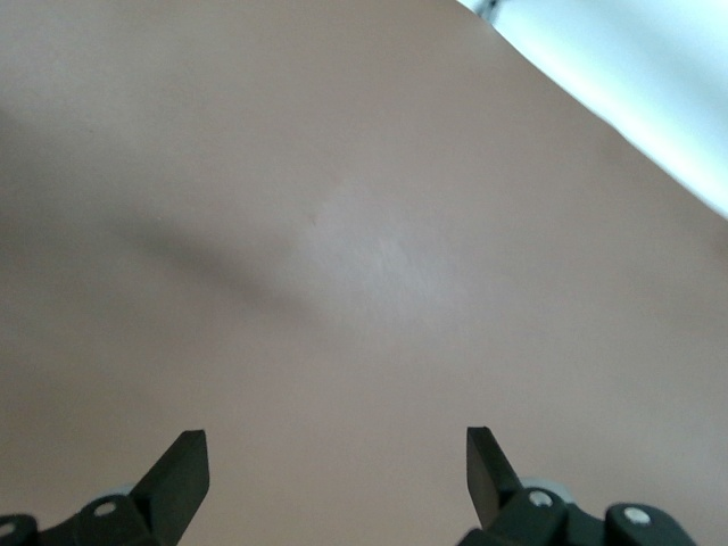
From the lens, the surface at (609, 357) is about 20.9 inches away.
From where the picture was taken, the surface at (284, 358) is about 19.1 inches away.
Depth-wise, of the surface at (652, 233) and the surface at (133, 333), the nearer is the surface at (133, 333).
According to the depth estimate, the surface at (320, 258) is 18.9 inches from the camera.
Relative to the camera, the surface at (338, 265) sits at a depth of 19.1 inches.
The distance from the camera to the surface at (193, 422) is 18.5 inches.
